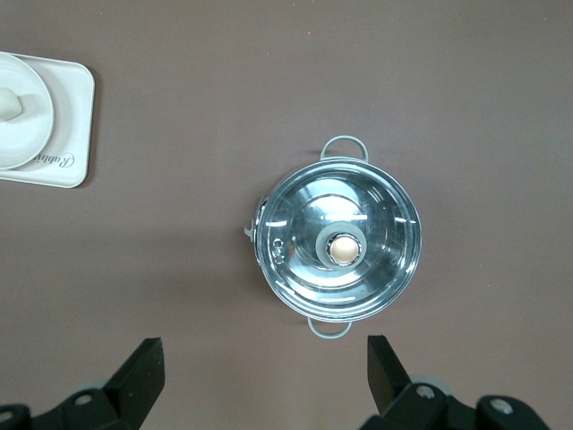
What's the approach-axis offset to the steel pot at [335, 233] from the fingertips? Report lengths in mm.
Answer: ~305 millimeters
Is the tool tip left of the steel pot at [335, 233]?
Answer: yes
